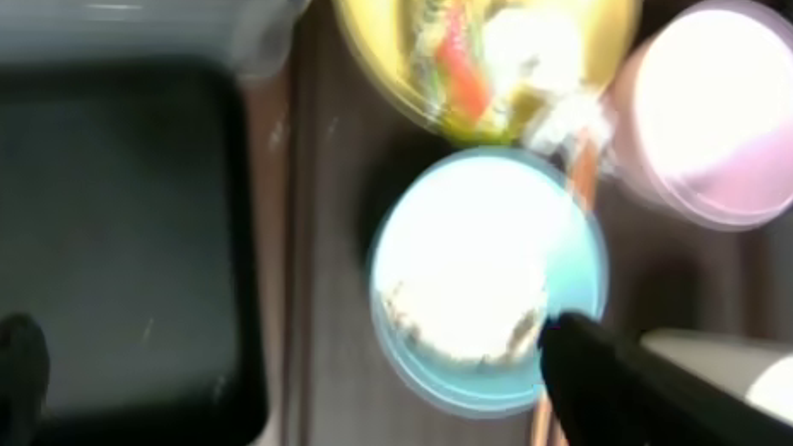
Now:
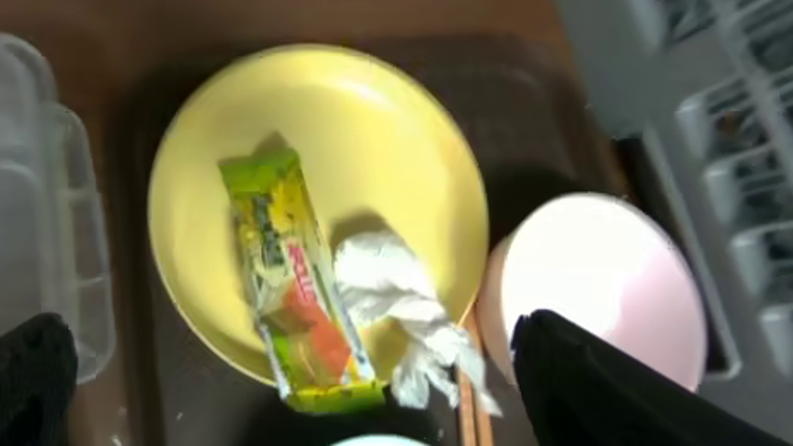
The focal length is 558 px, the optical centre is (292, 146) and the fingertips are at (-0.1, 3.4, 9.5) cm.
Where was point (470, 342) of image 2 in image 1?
[604, 110]
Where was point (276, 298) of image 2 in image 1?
[430, 48]
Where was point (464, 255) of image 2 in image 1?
[601, 51]
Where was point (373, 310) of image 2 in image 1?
[515, 74]
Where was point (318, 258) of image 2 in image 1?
[473, 22]
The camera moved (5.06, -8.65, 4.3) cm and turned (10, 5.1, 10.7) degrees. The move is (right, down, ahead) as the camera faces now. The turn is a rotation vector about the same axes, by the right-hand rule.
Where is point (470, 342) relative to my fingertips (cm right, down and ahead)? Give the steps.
Match in image 1: (604, 110)
Lens distortion: small
With the camera's turn undone = (604, 110) rotated by (-10, -5.1, -10.7) degrees = (538, 156)
Parallax in y = 156 − 342 = -186 px
Pixels from centre = 156 − 146 = 10 px
Depth = (focal length × move down − pixels from centre × move ahead) ÷ parallax = (558 × (-8.65) − 10 × 4.3) ÷ (-186) = (-4826.7 − 43) ÷ (-186) = -4869.7 ÷ (-186) = 26.2 cm
Right of the camera ≈ 8.5 cm
Down from the camera ≈ 9.3 cm
From the fingertips = (right, down, depth) − fingertips = (8.5, 9.3, 26.2) − (-0.1, 3.4, 9.5) = (8.6, 5.9, 16.7) cm
Would the fingertips close on that exact spot? no
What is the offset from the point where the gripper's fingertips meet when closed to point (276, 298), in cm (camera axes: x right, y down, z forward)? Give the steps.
Match in image 1: (430, 48)
Lens distortion: small
With the camera's turn undone = (430, 48) rotated by (-10, -5.1, -10.7) degrees = (366, 128)
Parallax in y = 128 − 298 = -170 px
Pixels from centre = 128 − 146 = -18 px
Depth = (focal length × move down − pixels from centre × move ahead) ÷ parallax = (558 × (-8.65) − (-18) × 4.3) ÷ (-170) = (-4826.7 − (-77.4)) ÷ (-170) = -4749.3 ÷ (-170) = 27.9 cm
Right of the camera = (x − centre x) × depth ÷ focal length = (276 − 292) × 27.9 ÷ 558 = -0.8 cm
Down from the camera = (y − centre y) × depth ÷ focal length = (298 − 146) × 27.9 ÷ 558 = 7.6 cm
From the fingertips = (right, down, depth) − fingertips = (-0.8, 7.6, 27.9) − (-0.1, 3.4, 9.5) = (-0.7, 4.2, 18.4) cm
Would the fingertips close on that exact spot? no
